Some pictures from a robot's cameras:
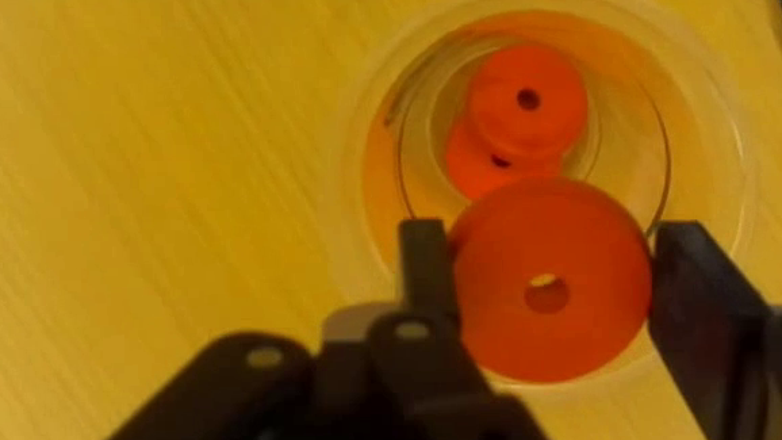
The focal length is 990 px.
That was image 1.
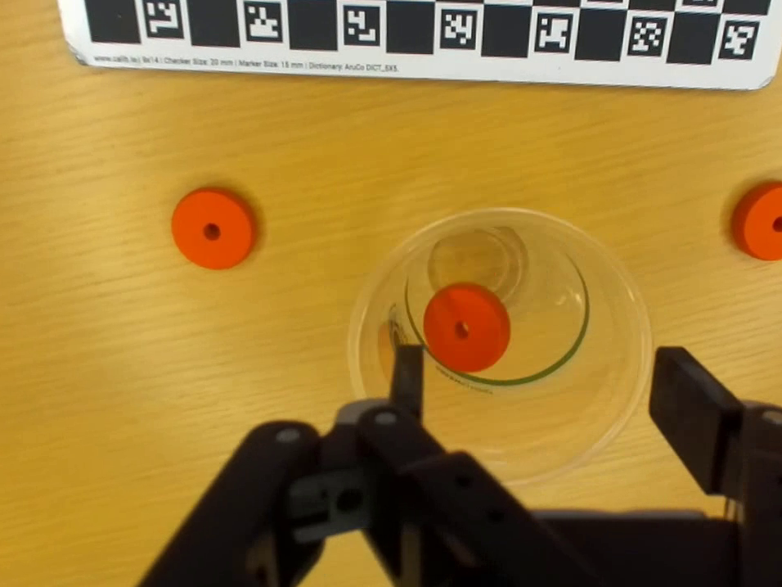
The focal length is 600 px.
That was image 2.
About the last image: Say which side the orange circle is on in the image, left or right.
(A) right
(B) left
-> B
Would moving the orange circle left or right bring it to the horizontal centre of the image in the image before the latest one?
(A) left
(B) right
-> A
